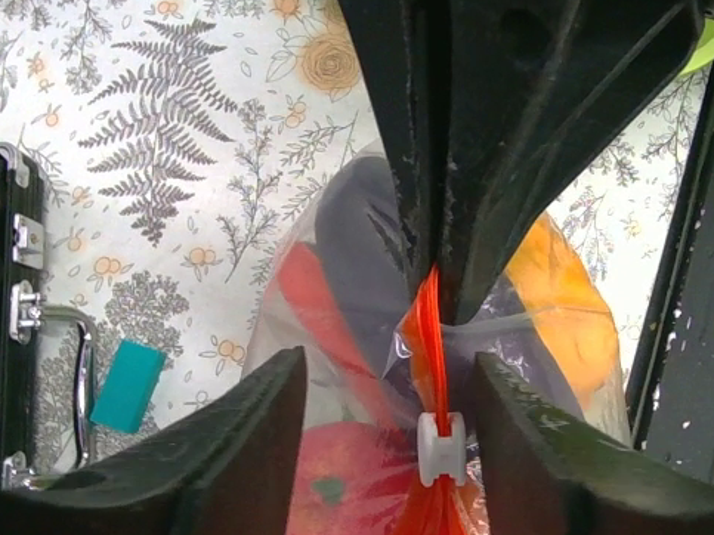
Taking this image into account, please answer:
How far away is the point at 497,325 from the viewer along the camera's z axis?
15.6 centimetres

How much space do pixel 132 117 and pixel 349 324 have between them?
321 millimetres

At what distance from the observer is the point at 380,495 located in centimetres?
15.2

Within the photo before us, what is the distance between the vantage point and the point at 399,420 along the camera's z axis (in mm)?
153

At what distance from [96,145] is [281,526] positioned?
0.372 m

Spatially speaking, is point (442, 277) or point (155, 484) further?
point (442, 277)

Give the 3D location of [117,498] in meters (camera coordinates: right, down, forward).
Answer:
(-0.024, 0.023, 0.064)

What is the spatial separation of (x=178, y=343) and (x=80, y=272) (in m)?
0.079

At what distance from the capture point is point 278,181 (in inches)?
16.07

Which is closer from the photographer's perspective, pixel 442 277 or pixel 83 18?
pixel 442 277

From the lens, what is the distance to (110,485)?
2.81 inches

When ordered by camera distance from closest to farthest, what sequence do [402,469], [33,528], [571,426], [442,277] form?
1. [33,528]
2. [571,426]
3. [442,277]
4. [402,469]

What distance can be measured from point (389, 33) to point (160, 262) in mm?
331

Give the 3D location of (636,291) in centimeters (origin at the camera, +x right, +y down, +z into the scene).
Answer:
(16.8, 1.5, 37.1)

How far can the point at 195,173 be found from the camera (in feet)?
1.359

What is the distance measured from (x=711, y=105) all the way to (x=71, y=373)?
0.436m

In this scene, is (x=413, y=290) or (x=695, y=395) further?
(x=695, y=395)

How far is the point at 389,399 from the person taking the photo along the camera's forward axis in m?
0.155

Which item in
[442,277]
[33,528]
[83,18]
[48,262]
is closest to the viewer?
[33,528]

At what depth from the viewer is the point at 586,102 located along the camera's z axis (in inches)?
4.51

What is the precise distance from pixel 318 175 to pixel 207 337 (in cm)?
12.2

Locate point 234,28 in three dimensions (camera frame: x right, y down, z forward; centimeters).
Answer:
(-8.2, -16.0, 43.6)

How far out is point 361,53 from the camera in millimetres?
107
